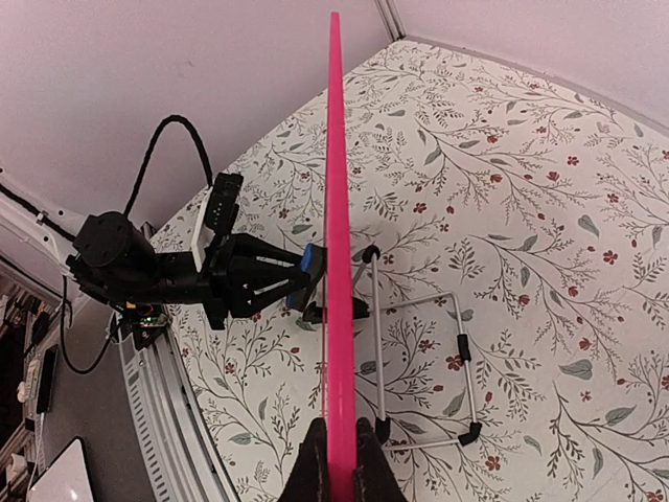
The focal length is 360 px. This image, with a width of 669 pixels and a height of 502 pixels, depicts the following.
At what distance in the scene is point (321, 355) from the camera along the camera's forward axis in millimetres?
381

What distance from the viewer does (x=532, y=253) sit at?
1.114 feet

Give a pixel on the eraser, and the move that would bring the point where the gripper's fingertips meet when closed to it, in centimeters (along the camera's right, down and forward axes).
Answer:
(315, 274), offset (-2.2, -2.8, 25.3)

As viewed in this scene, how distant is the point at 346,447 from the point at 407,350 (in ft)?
0.952

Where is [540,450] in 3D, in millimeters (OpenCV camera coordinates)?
(177, 174, 240)

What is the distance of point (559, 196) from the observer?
0.358m

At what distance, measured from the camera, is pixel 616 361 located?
0.808ft

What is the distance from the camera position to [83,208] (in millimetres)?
611

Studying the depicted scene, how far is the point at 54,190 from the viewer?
55.6 centimetres

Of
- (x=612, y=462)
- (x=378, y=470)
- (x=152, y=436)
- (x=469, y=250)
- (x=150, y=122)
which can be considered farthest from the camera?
(x=150, y=122)

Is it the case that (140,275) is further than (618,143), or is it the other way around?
(618,143)

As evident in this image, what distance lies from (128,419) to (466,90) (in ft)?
2.463

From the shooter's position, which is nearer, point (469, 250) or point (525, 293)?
point (525, 293)

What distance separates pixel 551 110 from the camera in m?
0.428

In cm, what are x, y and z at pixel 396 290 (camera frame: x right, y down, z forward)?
(6.6, 4.5, 38.7)

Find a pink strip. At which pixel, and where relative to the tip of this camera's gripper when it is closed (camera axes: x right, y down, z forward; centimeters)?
[337, 263], offset (-0.1, -4.9, 0.2)

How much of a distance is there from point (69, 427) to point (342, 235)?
2.355 feet

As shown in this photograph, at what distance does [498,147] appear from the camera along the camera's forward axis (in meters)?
0.433

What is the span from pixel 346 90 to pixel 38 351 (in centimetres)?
98.6

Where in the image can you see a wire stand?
(464, 348)
